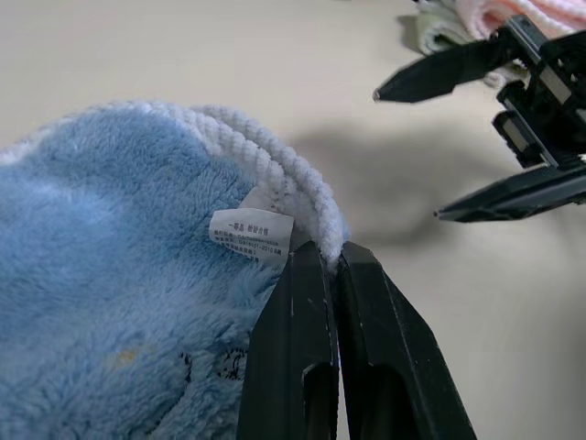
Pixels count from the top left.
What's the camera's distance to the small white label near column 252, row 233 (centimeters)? 10.9 centimeters
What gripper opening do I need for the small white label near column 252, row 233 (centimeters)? 1.5 centimeters
